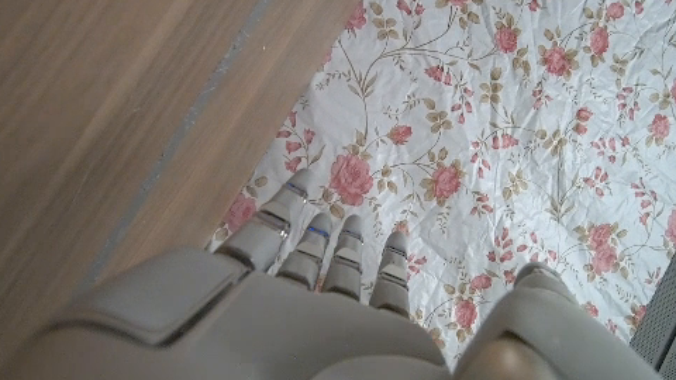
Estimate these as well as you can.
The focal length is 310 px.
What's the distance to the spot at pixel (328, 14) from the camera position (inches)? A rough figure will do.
19
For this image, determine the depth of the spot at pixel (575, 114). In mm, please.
602
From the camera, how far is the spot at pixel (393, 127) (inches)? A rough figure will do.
23
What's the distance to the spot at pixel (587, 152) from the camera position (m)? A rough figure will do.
0.60
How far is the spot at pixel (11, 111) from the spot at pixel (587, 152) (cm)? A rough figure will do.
79
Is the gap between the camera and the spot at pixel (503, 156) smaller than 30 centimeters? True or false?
False
